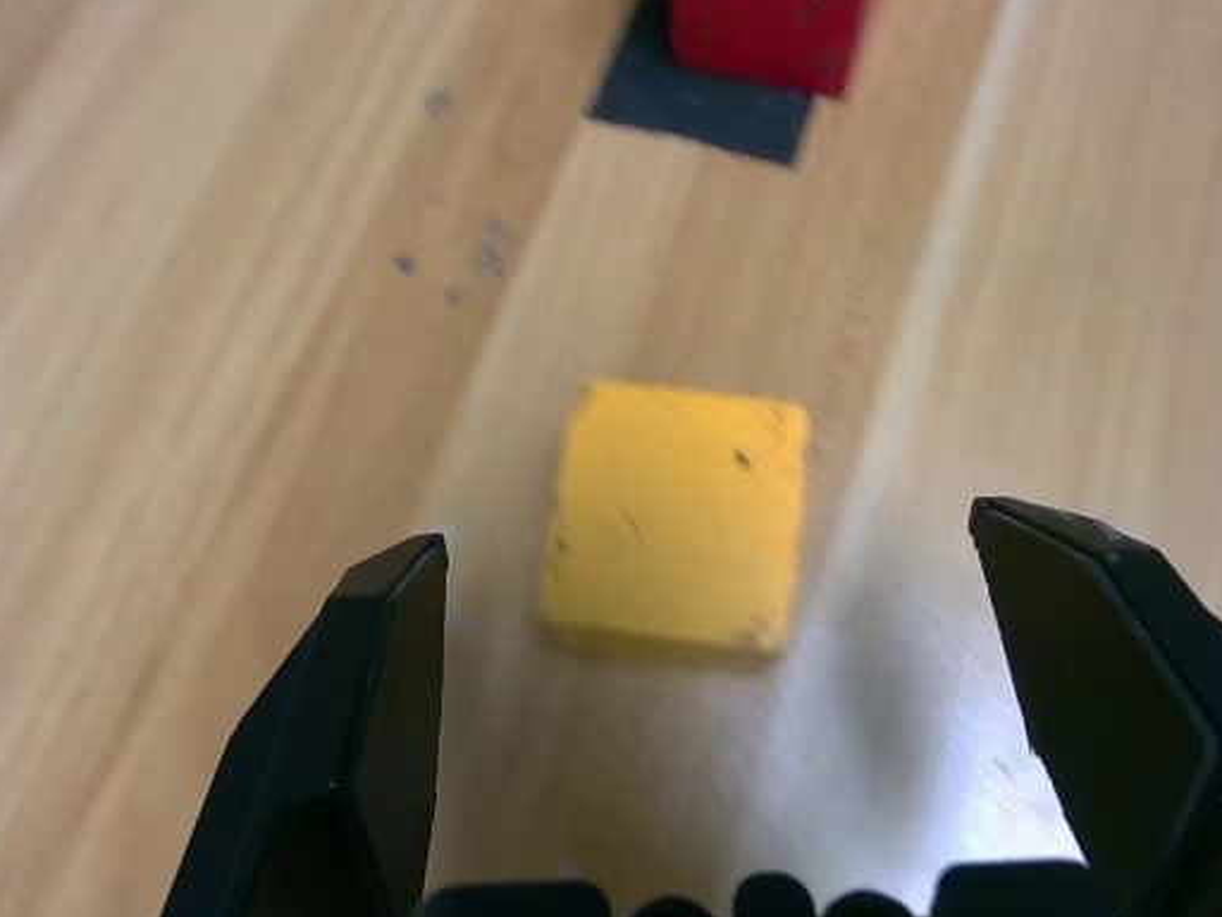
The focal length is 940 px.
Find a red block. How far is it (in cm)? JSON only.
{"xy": [769, 13], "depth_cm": 19.8}
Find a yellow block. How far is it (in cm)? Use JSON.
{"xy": [681, 519], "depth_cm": 17.1}
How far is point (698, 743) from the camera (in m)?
0.18
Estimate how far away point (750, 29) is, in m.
0.20
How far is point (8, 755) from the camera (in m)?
0.19
